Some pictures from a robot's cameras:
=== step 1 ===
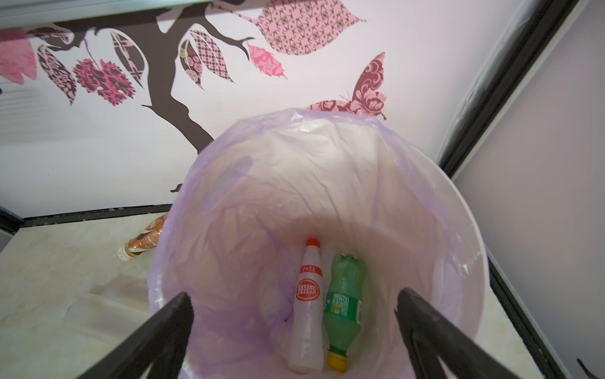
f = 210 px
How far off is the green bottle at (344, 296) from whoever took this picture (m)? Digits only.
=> 0.350
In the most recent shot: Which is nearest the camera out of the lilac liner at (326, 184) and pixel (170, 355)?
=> pixel (170, 355)
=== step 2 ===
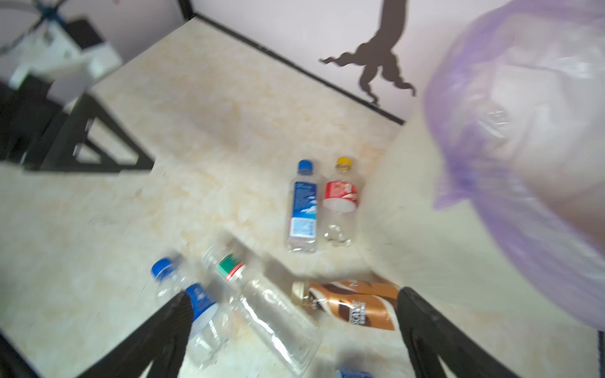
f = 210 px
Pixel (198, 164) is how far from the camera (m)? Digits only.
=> 0.440
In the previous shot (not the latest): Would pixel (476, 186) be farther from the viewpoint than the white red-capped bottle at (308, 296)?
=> yes
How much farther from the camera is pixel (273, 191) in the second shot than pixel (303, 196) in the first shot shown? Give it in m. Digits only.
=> 0.062
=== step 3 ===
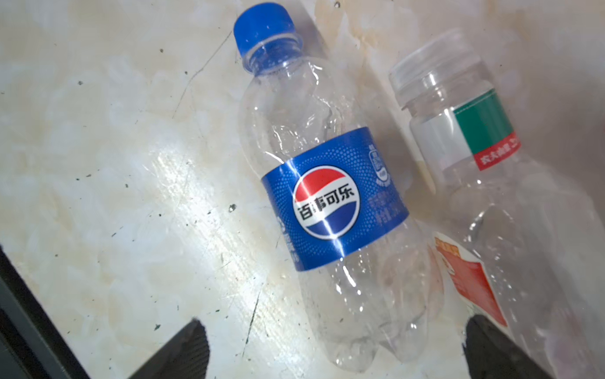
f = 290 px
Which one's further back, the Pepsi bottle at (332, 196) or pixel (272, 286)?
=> pixel (272, 286)
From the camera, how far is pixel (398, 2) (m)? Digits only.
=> 0.158
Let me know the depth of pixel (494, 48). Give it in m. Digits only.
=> 0.157
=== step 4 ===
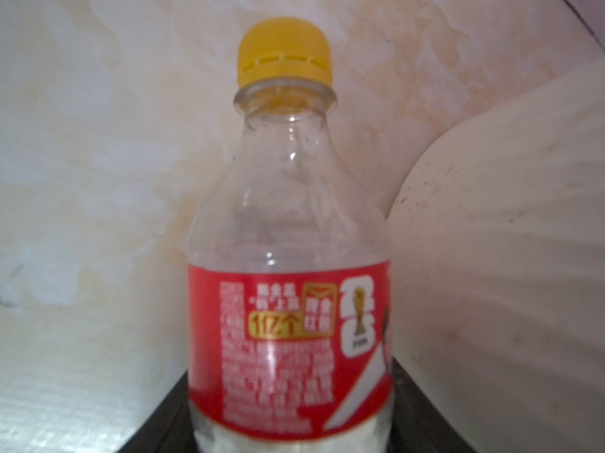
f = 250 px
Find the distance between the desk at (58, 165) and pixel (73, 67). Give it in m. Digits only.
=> 0.033
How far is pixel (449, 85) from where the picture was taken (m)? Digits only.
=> 0.153
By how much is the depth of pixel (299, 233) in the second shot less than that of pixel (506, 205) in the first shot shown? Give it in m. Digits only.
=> 0.089
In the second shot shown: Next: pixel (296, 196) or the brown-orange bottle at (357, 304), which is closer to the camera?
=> brown-orange bottle at (357, 304)
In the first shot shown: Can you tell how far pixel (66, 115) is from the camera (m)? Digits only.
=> 0.409
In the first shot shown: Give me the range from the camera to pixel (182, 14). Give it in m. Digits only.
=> 0.314
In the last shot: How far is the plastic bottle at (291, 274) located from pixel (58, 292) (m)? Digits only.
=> 0.087
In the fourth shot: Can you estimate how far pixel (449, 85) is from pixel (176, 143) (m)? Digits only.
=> 0.157
